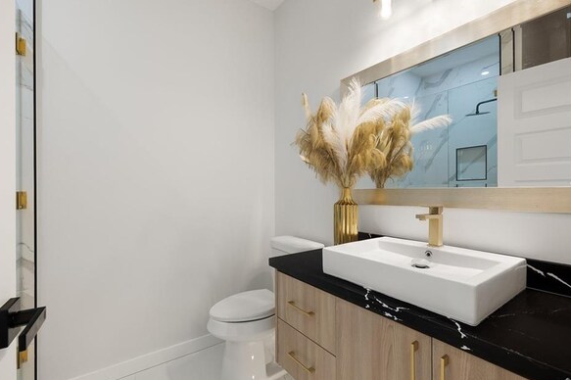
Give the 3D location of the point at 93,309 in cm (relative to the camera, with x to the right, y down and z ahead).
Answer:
(-108, 68, 158)

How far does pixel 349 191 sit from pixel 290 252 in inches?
23.7

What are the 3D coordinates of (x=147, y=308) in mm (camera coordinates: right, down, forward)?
(-859, 740, 1746)

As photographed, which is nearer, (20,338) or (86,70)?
(20,338)

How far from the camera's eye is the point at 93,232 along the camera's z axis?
1.58 meters

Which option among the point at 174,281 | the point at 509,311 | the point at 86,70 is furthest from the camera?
the point at 174,281

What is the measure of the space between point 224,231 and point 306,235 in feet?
1.93

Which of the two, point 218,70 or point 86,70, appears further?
point 218,70

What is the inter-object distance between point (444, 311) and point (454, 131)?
772 millimetres

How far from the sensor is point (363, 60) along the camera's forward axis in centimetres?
154

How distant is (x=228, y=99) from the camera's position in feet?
6.72

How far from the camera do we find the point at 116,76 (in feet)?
5.38

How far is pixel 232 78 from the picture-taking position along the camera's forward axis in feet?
6.79

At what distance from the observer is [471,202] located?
1.10 m

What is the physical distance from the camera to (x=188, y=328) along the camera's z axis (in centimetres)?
189

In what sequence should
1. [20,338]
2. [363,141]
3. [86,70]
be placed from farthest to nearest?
[86,70] > [363,141] > [20,338]

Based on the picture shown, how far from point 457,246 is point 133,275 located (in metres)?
1.74

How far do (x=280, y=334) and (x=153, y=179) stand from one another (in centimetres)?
119

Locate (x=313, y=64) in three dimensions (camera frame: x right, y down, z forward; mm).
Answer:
(186, -827, 1867)

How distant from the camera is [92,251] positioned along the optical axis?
1579mm

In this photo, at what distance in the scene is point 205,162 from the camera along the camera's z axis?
1951mm

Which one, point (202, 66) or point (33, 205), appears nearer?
point (33, 205)

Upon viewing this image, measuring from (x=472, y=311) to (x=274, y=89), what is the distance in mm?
1988
